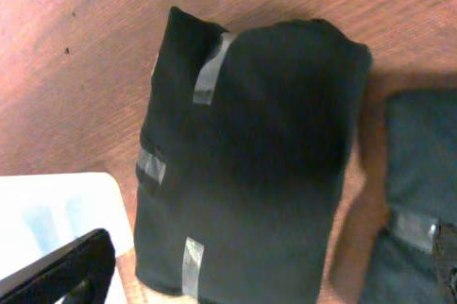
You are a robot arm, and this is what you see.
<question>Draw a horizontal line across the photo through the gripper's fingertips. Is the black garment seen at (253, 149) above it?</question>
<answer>yes</answer>
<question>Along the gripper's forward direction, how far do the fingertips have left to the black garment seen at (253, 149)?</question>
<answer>7.1 cm</answer>
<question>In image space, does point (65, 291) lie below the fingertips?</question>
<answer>yes</answer>
